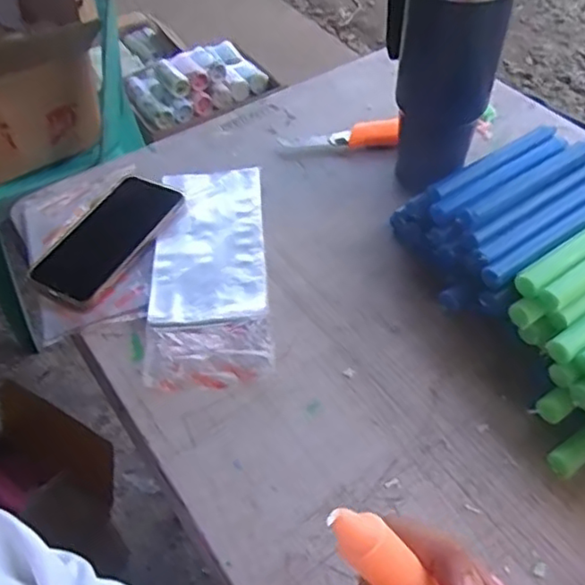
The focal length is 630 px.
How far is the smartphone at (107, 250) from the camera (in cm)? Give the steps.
Edges: (161, 184), (52, 296)
Actual span parallel to the image plane ≈ 15.1 cm
Apparent span = √((161 - 52)² + (296 - 184)²) = 156 px
Distance = focal length × actual span / apparent span = 630 × 15.1 / 156 = 61.0 cm
